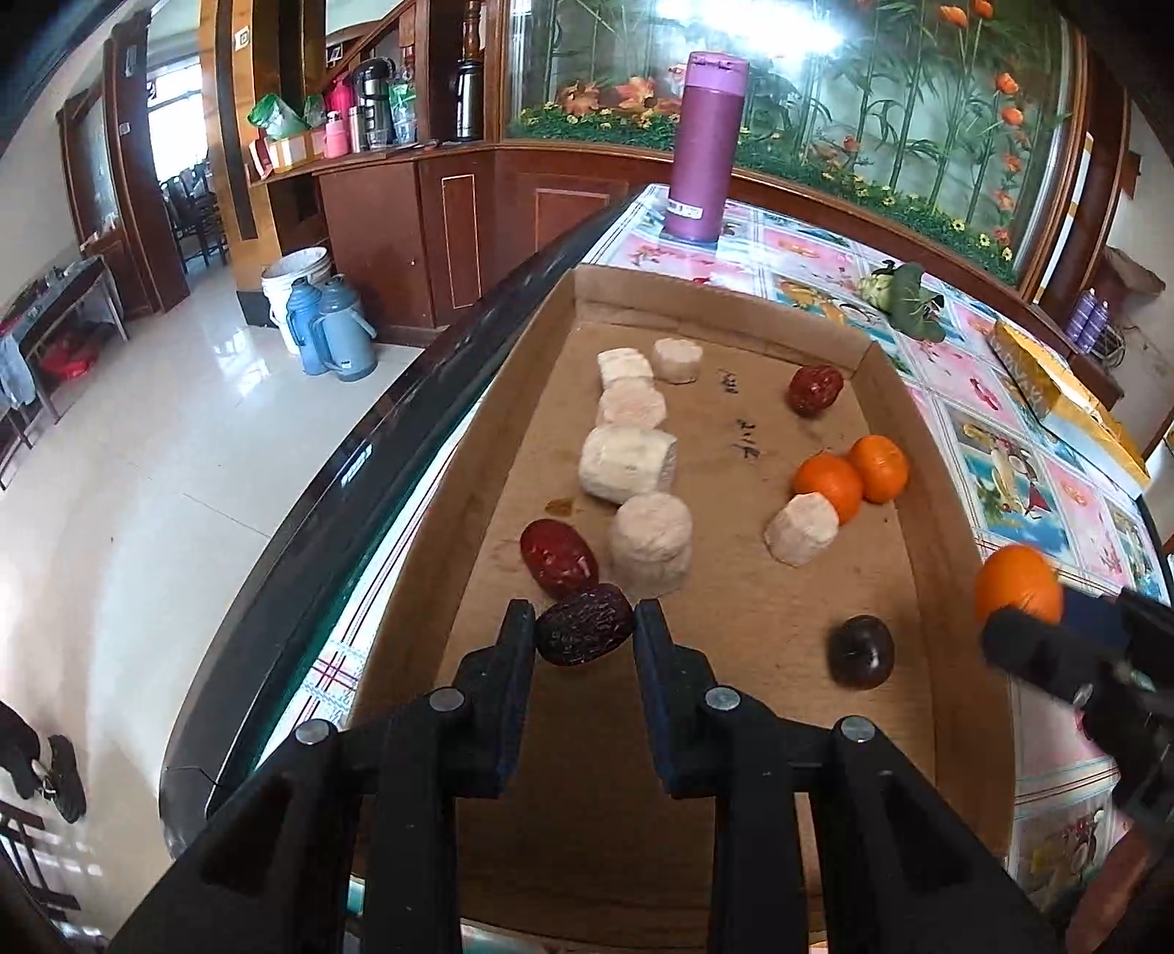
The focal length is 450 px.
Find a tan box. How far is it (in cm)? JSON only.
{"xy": [585, 853], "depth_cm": 9.9}
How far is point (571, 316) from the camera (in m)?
0.260
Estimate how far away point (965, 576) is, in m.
0.135
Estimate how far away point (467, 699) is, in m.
0.076
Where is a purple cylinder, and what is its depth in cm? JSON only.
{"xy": [706, 150], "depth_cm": 33.4}
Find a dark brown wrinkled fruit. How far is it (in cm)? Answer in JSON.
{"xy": [593, 621], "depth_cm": 11.6}
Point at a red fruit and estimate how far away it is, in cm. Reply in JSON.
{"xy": [560, 561], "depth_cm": 14.1}
